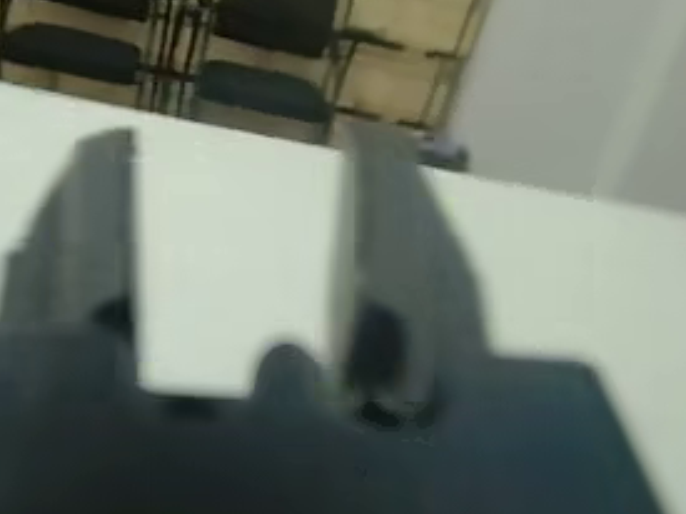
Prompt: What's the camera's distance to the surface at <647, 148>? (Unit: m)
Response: ~3.06 m.

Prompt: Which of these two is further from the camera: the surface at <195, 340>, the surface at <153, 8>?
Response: The surface at <153, 8>.

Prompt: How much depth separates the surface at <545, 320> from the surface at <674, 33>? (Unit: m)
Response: ~2.46 m.

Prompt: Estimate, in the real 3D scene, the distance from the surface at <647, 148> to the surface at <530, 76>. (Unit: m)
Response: ~0.54 m.

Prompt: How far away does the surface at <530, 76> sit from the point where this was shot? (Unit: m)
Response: ~3.22 m.

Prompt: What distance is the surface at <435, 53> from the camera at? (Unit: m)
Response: ~3.25 m.

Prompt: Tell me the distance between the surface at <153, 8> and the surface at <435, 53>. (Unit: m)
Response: ~1.24 m.

